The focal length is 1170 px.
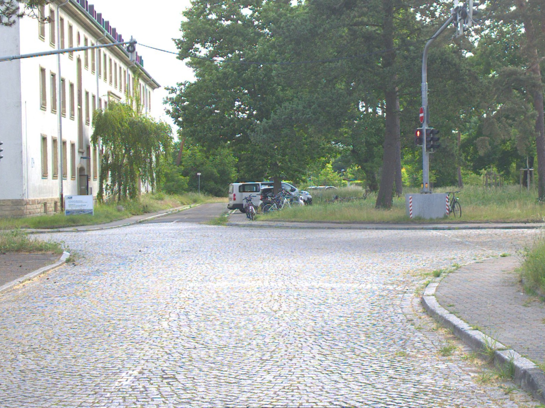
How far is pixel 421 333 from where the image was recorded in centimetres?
1223

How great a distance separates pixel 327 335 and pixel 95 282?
8.04 metres

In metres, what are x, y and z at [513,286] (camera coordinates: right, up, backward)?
(3.36, -1.15, -16.26)

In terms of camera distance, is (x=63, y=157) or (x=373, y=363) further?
(x=63, y=157)

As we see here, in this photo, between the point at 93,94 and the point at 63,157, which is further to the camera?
the point at 93,94

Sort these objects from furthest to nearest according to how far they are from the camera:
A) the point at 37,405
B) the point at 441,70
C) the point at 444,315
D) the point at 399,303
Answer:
the point at 441,70
the point at 399,303
the point at 444,315
the point at 37,405

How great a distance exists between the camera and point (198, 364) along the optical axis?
9.95 metres

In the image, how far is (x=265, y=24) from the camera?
63220 millimetres

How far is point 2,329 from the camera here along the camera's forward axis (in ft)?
42.2

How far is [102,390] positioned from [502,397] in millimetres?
2960

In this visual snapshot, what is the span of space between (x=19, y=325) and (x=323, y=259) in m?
10.7

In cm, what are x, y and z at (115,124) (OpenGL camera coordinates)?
(-974, 492, -7238)

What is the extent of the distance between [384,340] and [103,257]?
14756mm

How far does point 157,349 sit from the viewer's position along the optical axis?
1083cm

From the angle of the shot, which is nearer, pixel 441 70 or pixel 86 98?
pixel 441 70

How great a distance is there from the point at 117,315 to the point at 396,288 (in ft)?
17.3

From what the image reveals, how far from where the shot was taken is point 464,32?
42555 millimetres

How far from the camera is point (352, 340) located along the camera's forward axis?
1146cm

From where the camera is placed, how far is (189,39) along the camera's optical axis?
6341 cm

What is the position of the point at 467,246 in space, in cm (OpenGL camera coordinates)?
(467, -101, -2794)

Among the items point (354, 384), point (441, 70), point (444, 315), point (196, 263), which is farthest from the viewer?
point (441, 70)

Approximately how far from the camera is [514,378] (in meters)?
9.16

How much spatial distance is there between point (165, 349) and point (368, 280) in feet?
26.7
